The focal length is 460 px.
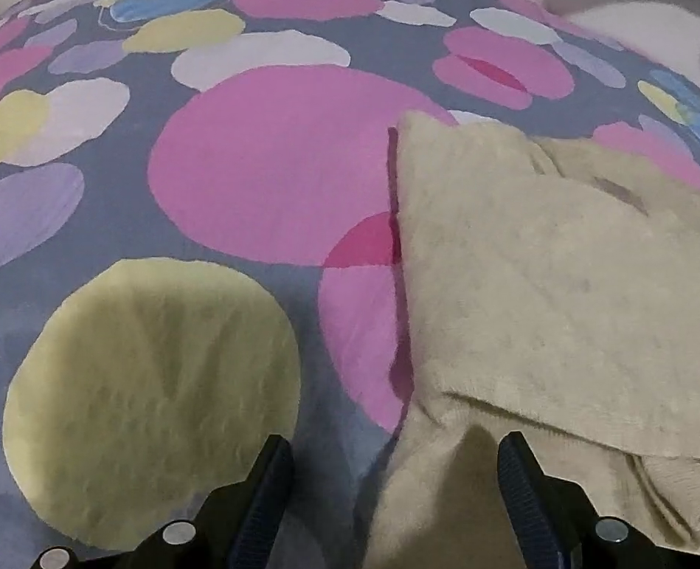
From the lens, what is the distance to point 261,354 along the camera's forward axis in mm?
133

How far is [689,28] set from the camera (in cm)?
47.5

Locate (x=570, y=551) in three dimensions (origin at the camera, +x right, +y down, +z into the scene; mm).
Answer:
(37, 46, 61)

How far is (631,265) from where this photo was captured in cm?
17.2

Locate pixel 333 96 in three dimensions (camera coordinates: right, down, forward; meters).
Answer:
(-0.012, -0.109, 0.248)

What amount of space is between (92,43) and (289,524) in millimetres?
390

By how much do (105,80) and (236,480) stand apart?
276 mm

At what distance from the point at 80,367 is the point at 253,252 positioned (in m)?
0.072

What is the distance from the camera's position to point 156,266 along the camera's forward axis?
15.1cm

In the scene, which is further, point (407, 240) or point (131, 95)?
point (131, 95)

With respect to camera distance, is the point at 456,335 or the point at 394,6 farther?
the point at 394,6

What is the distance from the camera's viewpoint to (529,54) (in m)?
0.360

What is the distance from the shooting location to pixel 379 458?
0.374 ft

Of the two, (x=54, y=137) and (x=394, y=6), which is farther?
(x=394, y=6)

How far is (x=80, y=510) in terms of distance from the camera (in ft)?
0.306

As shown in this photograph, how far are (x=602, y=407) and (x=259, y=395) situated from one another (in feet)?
0.344

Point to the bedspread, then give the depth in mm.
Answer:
(134, 279), 146 mm

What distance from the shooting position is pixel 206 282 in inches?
5.86

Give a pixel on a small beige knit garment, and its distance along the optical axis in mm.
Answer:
(614,308), 152 mm
